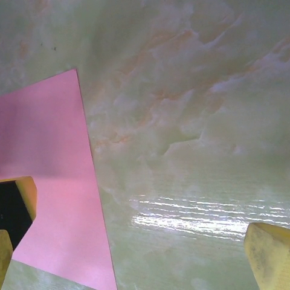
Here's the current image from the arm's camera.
> Is the sheet at (42, 169) left or right of the robot hand?
left
> How far forward of the tool tip is the sheet at (42, 169), along the tool axis, in metres? No need to be exact.
approx. 0.13 metres
